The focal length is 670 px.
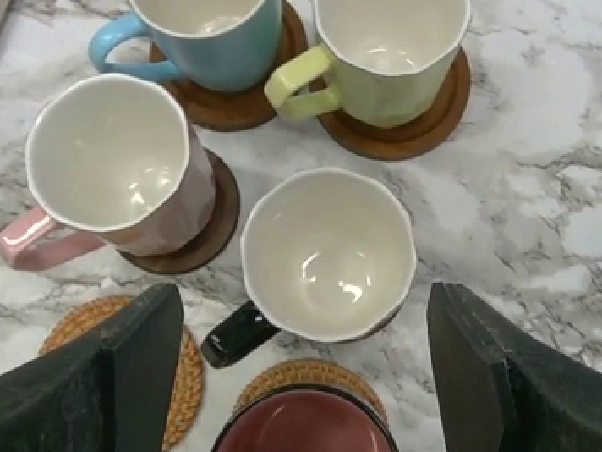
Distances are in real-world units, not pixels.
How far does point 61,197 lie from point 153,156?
6.8 cm

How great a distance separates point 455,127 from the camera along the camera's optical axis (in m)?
0.438

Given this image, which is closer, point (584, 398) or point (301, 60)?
point (584, 398)

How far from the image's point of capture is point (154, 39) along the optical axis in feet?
1.222

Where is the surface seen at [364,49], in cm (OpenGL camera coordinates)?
(4.2, 11.5, -43.3)

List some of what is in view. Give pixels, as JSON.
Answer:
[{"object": "coaster", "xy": [433, 115]}]

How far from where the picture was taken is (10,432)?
7.4 centimetres

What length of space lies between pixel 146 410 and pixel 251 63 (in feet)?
1.026

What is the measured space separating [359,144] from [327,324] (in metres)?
0.127

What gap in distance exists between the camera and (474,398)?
105 mm

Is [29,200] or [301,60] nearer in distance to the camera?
[301,60]

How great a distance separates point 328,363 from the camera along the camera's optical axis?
417mm

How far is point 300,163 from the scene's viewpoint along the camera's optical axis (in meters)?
0.450

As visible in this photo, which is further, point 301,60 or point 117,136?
point 117,136

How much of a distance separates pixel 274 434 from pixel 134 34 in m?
0.241

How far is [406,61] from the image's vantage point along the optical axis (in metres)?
0.435

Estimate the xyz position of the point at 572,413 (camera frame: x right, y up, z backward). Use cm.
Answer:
(3.0, -2.1, -7.2)

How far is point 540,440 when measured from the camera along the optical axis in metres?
0.075
